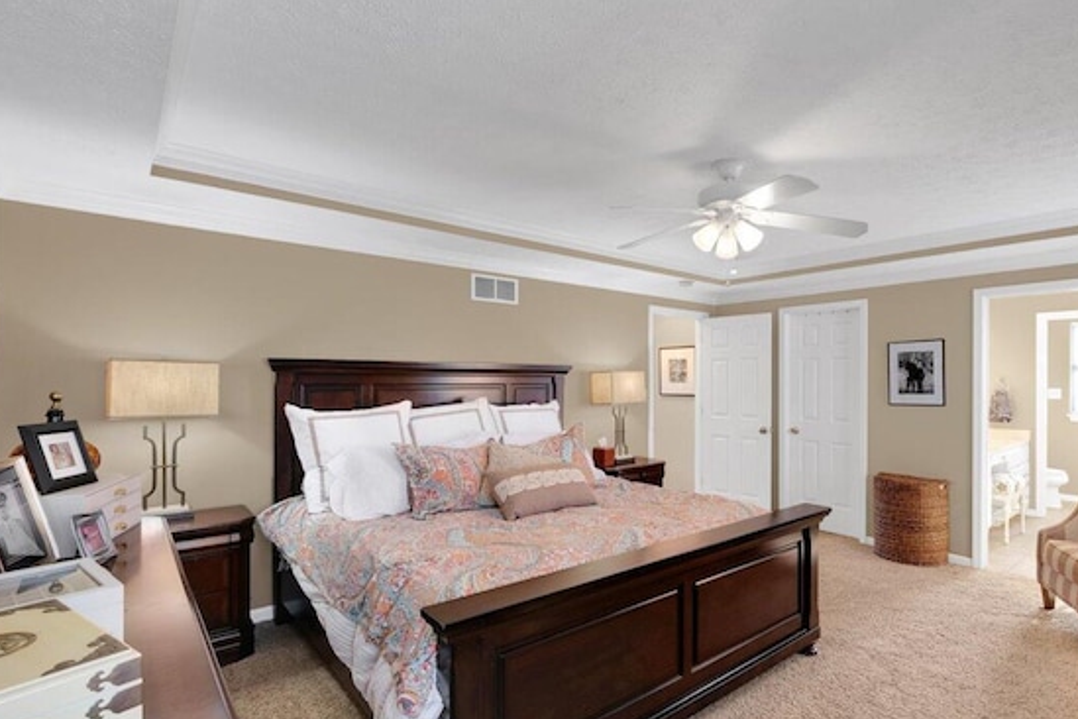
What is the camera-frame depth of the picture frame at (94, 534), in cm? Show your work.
Edges: (91, 511), (102, 564)
Actual size across the view ≈ 16.0 cm
Size in the image = √((102 − 91)² + (564 − 511)²) = 54 px
Focal length ≈ 590 px
Distance = focal length × actual size ÷ size in the image = 590 × 16.0 ÷ 54 = 174.8 cm
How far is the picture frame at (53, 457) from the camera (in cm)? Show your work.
Edges: (48, 421), (65, 490)
Actual size across the view ≈ 23.1 cm
Size in the image = √((65 − 48)² + (490 − 421)²) = 71 px
Distance = focal length × actual size ÷ size in the image = 590 × 23.1 ÷ 71 = 192.0 cm
